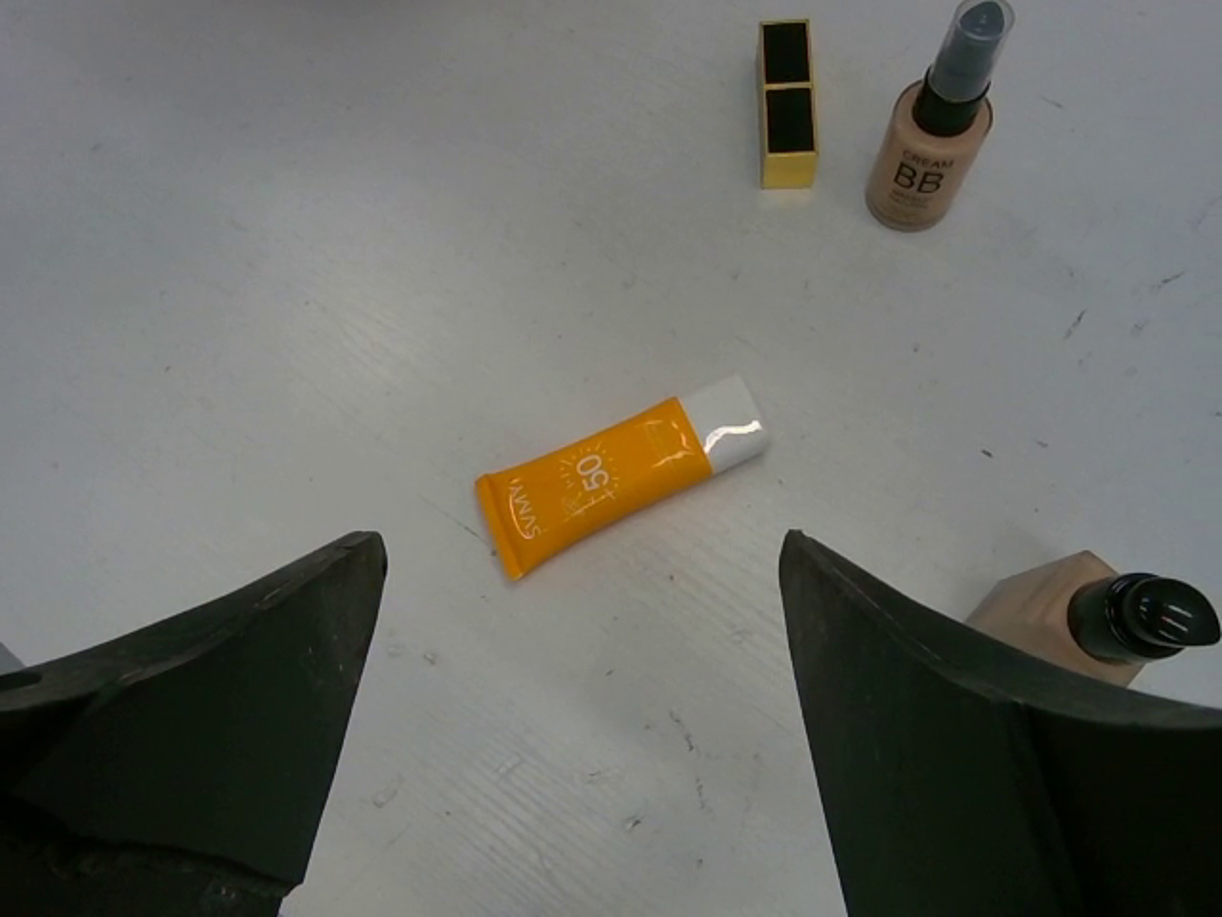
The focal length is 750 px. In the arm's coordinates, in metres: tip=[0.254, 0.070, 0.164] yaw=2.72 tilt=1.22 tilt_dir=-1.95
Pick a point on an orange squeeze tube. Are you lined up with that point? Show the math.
Orange squeeze tube: pixel (541, 505)
Spot straight below the gripper: (632, 636)
Offset right in the picture: about -0.034 m
Offset up in the picture: about 0.049 m
Picture right, in the arm's axes = (cos(yaw), sin(yaw)) = (cos(2.72), sin(2.72)) = (-0.912, 0.409)
Picture up, in the arm's axes = (-sin(yaw), cos(yaw)) = (-0.409, -0.912)
Move = offset right * picture right + offset up * picture up = -0.034 * (-0.912, 0.409) + 0.049 * (-0.409, -0.912) = (0.011, -0.059) m
New position = tip + move = (0.254, 0.070) + (0.011, -0.059) = (0.265, 0.011) m
Distance to move = sqrt(0.011^2 + (-0.059)^2) = 0.060 m
Lined up (within 0.02 m)? 0.060 >= 0.02, so no
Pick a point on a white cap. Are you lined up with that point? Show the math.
White cap: pixel (722, 411)
Spot straight below the gripper: (632, 636)
Offset right in the picture: about 0.037 m
Offset up in the picture: about 0.083 m
Picture right, in the arm's axes = (cos(yaw), sin(yaw)) = (cos(2.72), sin(2.72)) = (-0.912, 0.409)
Picture up, in the arm's axes = (-sin(yaw), cos(yaw)) = (-0.409, -0.912)
Move = offset right * picture right + offset up * picture up = 0.037 * (-0.912, 0.409) + 0.083 * (-0.409, -0.912) = (-0.068, -0.061) m
New position = tip + move = (0.254, 0.070) + (-0.068, -0.061) = (0.186, 0.009) m
Distance to move = sqrt((-0.068)^2 + (-0.061)^2) = 0.091 m
Lined up (within 0.02 m)? 0.091 >= 0.02, so no
